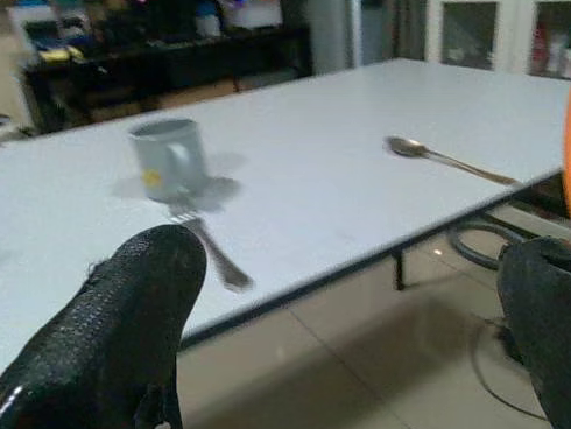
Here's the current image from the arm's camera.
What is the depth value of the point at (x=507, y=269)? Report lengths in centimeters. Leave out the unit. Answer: 9.6
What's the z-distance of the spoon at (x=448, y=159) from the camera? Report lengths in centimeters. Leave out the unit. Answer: 57.1
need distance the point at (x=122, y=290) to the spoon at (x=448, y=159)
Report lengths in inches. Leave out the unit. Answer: 21.7
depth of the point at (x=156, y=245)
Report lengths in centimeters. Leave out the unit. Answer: 8.7
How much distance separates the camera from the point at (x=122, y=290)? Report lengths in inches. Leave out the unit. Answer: 2.8
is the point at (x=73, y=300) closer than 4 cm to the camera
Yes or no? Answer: No
